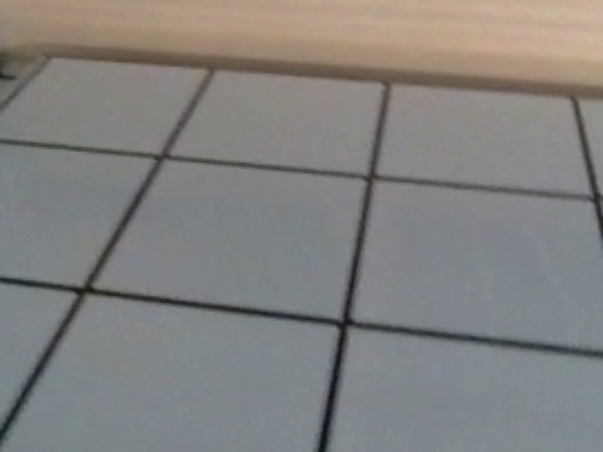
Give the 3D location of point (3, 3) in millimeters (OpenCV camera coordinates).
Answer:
(-183, -136, 523)

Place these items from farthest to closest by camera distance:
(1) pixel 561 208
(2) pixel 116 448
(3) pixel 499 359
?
1. (1) pixel 561 208
2. (3) pixel 499 359
3. (2) pixel 116 448

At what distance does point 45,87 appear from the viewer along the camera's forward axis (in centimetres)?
47.7

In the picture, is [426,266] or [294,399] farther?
[426,266]

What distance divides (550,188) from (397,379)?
14.2cm

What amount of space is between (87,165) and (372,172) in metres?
0.13

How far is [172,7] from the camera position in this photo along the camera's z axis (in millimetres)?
507

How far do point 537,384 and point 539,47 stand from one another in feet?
0.80

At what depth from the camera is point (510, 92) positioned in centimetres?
48.4

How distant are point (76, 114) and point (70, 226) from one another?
0.10 m

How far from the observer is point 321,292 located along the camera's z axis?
33.8 centimetres

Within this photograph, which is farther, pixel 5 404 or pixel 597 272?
pixel 597 272

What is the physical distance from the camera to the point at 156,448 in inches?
10.93

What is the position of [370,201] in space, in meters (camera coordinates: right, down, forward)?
(0.030, -0.011, 0.390)

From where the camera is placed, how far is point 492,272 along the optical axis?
0.35 metres

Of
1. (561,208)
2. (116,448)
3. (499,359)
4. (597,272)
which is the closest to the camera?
(116,448)

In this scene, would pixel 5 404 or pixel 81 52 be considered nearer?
pixel 5 404

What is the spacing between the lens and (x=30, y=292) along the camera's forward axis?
0.34 metres

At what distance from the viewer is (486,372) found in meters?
0.30

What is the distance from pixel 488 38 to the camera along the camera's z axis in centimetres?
48.6

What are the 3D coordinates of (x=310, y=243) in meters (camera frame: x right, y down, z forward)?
(0.004, 0.007, 0.363)

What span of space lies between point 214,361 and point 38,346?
63 millimetres

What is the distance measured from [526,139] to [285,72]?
0.475ft
